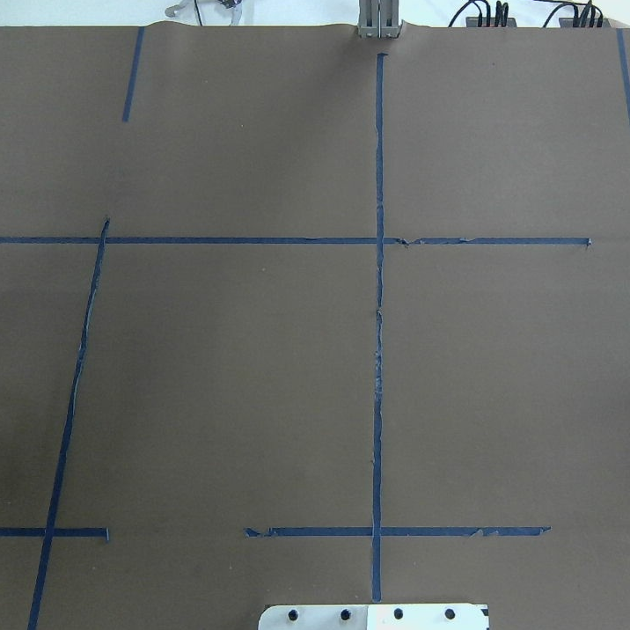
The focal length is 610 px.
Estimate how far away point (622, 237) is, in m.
0.902
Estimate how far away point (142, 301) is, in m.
0.859
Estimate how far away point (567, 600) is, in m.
0.730
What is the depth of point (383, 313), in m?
0.858
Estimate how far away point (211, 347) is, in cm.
83.7
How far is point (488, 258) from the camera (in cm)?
89.0
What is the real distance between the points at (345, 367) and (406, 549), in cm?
24.5
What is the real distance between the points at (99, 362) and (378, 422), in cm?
38.8
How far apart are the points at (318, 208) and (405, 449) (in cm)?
37.8
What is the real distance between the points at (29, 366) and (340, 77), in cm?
63.6
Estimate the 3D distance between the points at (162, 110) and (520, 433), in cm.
73.9
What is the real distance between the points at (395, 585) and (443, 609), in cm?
6.3
